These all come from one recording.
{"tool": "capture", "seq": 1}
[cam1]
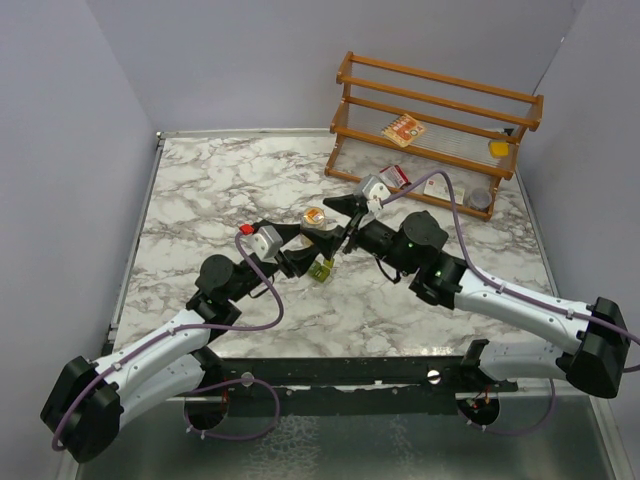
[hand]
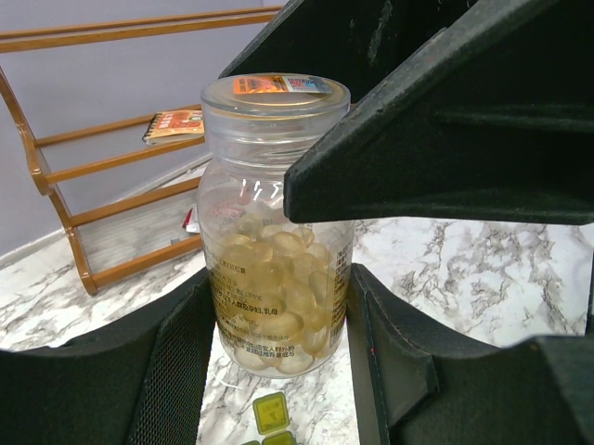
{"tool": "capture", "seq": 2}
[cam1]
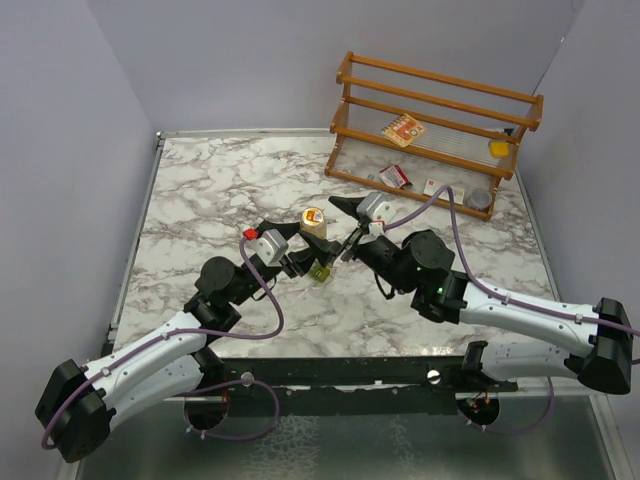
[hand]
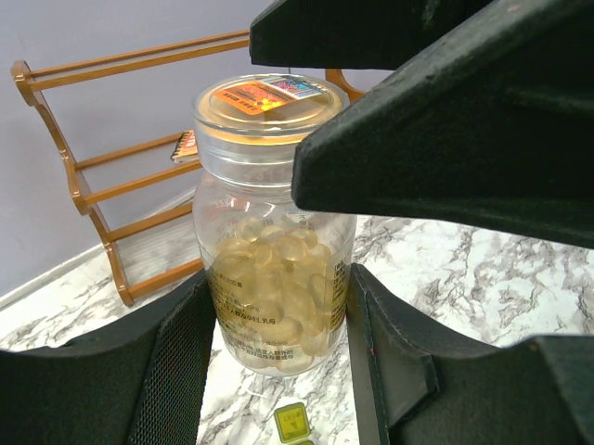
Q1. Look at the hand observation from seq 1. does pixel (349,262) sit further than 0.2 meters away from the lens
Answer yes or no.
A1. No

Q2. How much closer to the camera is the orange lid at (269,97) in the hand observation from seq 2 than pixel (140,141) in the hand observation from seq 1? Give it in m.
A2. 0.425 meters

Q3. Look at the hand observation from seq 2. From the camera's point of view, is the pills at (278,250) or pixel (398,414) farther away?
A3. The pills at (278,250)

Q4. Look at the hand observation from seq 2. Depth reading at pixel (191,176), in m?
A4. 0.764 meters

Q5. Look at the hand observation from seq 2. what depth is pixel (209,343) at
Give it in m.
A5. 0.129 meters

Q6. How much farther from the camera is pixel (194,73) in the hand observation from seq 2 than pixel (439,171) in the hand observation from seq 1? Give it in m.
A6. 0.617 meters

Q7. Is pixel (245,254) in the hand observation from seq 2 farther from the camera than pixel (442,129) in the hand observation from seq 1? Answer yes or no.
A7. Yes

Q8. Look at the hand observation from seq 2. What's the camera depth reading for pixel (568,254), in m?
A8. 0.521 meters

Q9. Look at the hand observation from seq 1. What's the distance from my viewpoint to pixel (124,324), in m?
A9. 0.086 meters

